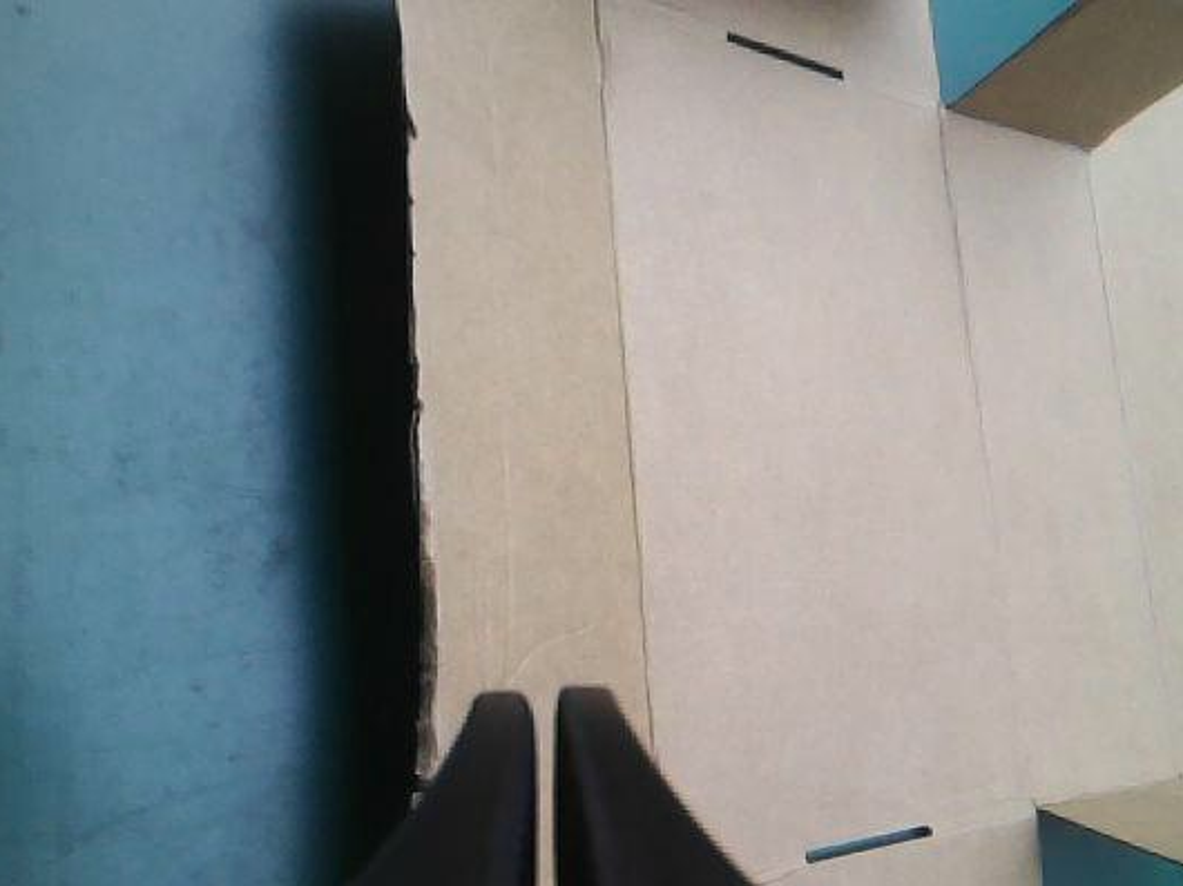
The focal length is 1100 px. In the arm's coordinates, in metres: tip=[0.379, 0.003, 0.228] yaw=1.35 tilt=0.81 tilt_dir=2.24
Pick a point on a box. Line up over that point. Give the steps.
Box: at (793, 447)
Going straight down, the gripper lands at: (149, 768)
Gap right in the picture ≈ 0.212 m
Gap up in the picture ≈ 0.101 m
Picture right, in the arm's axes = (cos(yaw), sin(yaw)) = (cos(1.35), sin(1.35)) = (0.219, 0.976)
Picture up, in the arm's axes = (-sin(yaw), cos(yaw)) = (-0.976, 0.219)
Move = gap right × picture right + gap up × picture up = 0.212 × (0.219, 0.976) + 0.101 × (-0.976, 0.219) = (-0.052, 0.229) m
New position = tip + move = (0.379, 0.003) + (-0.052, 0.229) = (0.327, 0.232) m
Length of the move = √((-0.052)² + 0.229²) = 0.235 m
Lined up already (within 0.02 m)? 0.235 ≥ 0.02, so no
